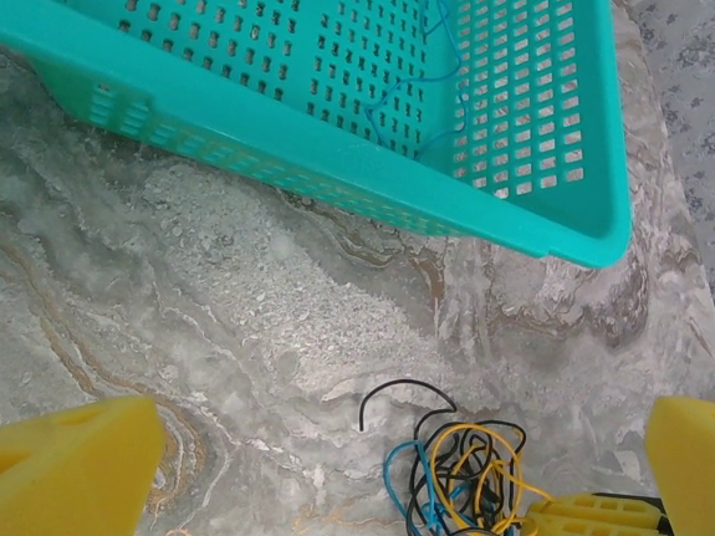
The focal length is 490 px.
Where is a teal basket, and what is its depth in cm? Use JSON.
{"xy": [423, 87], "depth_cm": 31.3}
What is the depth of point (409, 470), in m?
0.245
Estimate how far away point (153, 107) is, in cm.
11.0
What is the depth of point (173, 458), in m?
0.185
